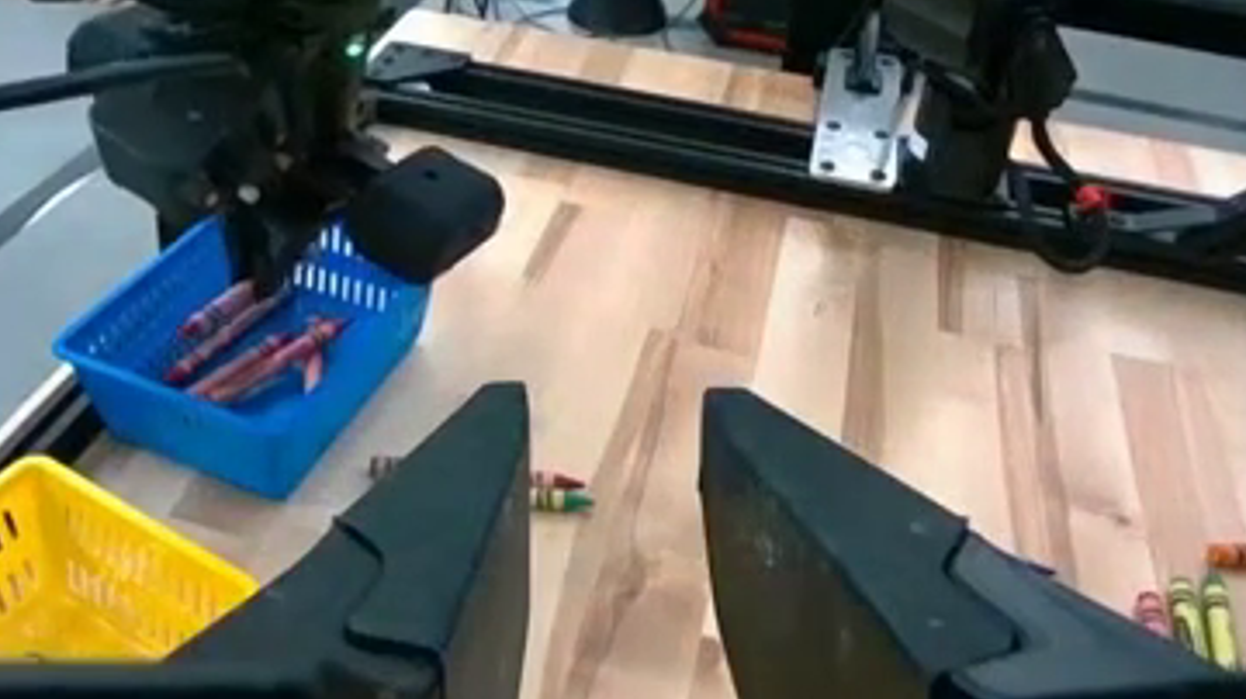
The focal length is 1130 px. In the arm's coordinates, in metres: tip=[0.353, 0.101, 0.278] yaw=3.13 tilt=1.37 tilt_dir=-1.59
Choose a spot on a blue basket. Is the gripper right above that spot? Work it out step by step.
Blue basket: at (250, 441)
Going straight down, the gripper lands: below the image
Offset right in the image ≈ -0.105 m
Offset up in the image ≈ 0.247 m
Image right, in the arm's axes = (cos(yaw), sin(yaw)) = (cos(3.13), sin(3.13)) = (-1.000, 0.012)
Image up, in the arm's axes = (-sin(yaw), cos(yaw)) = (-0.012, -1.000)
Move = offset right × image right + offset up × image up = -0.105 × (-1.000, 0.012) + 0.247 × (-0.012, -1.000) = (0.102, -0.248) m
Goal = tip + move = (0.353, 0.101) + (0.102, -0.248) = (0.455, -0.147) m
Length of the move = √(0.102² + (-0.248)²) = 0.268 m
Lined up (within 0.02 m)? 0.268 ≥ 0.02, so no
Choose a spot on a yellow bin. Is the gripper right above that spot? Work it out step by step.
Yellow bin: at (43, 576)
Going straight down, the gripper lands: below the image
Offset right in the image ≈ -0.175 m
Offset up in the image ≈ 0.203 m
Image right, in the arm's axes = (cos(yaw), sin(yaw)) = (cos(3.13), sin(3.13)) = (-1.000, 0.012)
Image up, in the arm's axes = (-sin(yaw), cos(yaw)) = (-0.012, -1.000)
Move = offset right × image right + offset up × image up = -0.175 × (-1.000, 0.012) + 0.203 × (-0.012, -1.000) = (0.173, -0.205) m
Goal = tip + move = (0.353, 0.101) + (0.173, -0.205) = (0.526, -0.104) m
Length of the move = √(0.173² + (-0.205)²) = 0.268 m
Lined up (within 0.02 m)? 0.268 ≥ 0.02, so no
